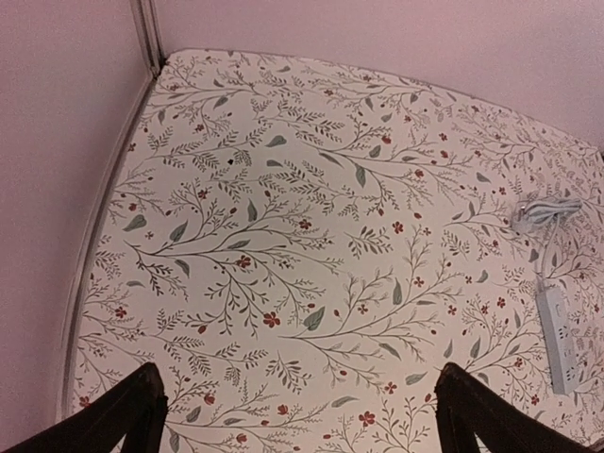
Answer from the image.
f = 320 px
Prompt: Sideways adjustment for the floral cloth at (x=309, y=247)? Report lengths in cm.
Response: Right 1.1 cm.

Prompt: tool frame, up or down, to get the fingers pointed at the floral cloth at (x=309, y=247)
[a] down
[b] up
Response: a

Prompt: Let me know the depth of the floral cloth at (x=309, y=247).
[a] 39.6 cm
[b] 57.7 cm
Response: a

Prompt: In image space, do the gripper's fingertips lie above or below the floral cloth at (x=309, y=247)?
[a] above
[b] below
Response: b

